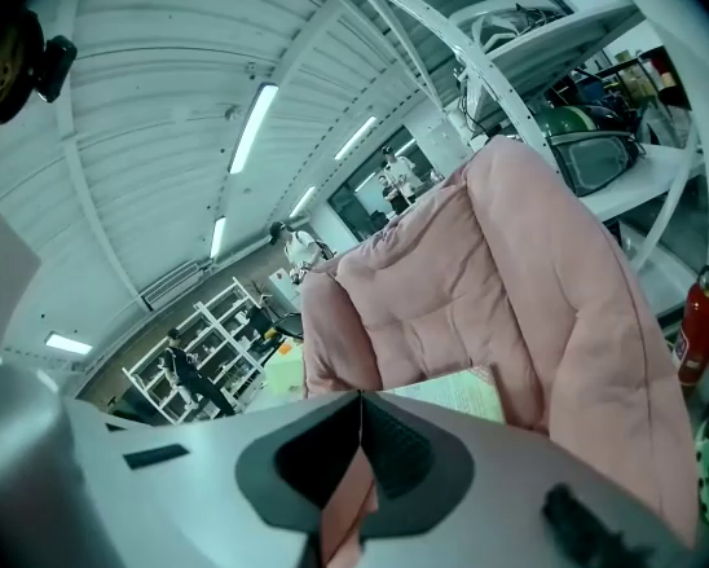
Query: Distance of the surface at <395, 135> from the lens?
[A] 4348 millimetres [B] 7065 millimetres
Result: A
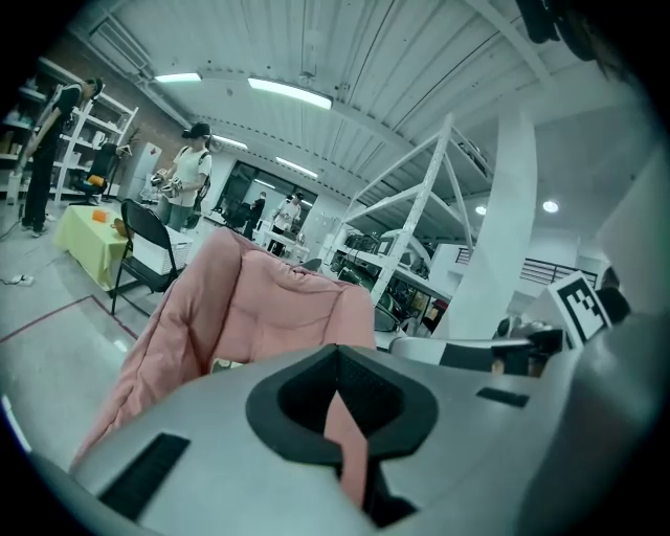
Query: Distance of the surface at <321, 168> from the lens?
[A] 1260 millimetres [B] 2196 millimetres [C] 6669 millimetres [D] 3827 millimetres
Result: D
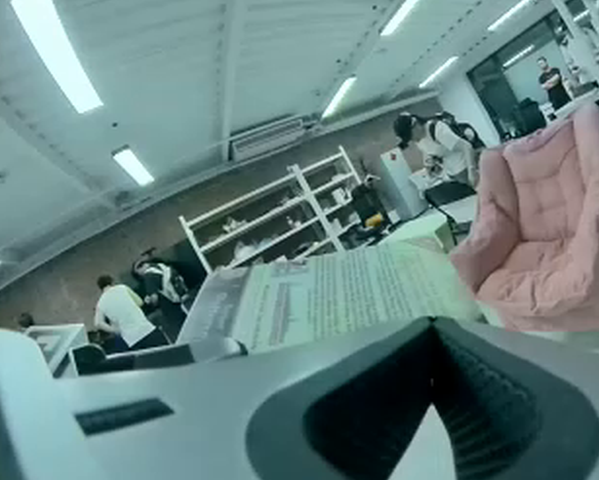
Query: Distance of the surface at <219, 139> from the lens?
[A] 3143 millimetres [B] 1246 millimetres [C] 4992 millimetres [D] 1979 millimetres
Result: C
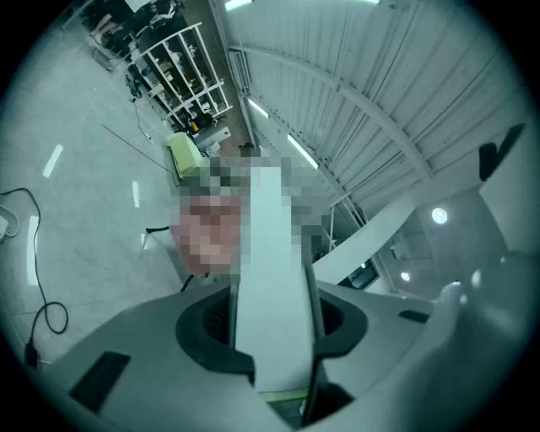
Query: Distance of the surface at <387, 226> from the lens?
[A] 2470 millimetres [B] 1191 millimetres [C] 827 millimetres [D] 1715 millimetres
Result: B
